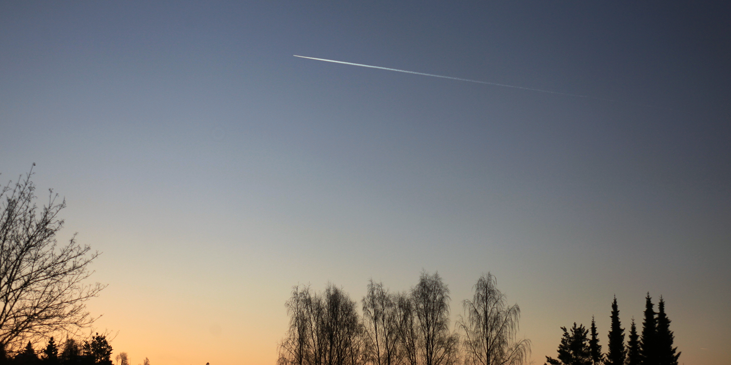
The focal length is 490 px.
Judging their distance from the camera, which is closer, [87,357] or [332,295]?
[87,357]

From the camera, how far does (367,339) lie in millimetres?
51844

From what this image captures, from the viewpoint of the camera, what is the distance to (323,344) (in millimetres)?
52438

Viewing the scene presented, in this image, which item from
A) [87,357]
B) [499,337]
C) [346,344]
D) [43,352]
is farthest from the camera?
[346,344]

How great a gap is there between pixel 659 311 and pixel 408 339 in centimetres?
3619

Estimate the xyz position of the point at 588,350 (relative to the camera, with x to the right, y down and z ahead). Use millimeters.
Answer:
(28487, 21501, 62375)

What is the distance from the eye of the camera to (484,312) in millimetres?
45688

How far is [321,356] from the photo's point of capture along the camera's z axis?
5203cm

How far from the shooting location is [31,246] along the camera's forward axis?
19719 mm

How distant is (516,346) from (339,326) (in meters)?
18.9

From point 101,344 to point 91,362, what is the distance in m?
28.8

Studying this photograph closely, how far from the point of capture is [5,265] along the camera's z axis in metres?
19.4

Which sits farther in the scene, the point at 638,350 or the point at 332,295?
the point at 638,350

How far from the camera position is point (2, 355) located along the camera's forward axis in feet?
64.1

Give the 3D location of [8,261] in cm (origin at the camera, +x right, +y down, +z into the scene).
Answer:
(-1426, 318, 1950)

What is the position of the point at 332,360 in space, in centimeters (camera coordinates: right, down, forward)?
(-356, 1900, 5194)

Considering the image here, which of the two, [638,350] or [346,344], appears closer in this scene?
[346,344]

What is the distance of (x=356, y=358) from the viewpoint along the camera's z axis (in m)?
51.2

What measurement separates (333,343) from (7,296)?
3692cm

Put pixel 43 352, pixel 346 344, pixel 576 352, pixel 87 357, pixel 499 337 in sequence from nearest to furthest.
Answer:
pixel 43 352 < pixel 87 357 < pixel 499 337 < pixel 346 344 < pixel 576 352

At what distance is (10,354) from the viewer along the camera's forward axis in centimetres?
1948

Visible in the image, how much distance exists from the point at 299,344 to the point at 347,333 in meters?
5.32

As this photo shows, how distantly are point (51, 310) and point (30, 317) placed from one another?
71 cm
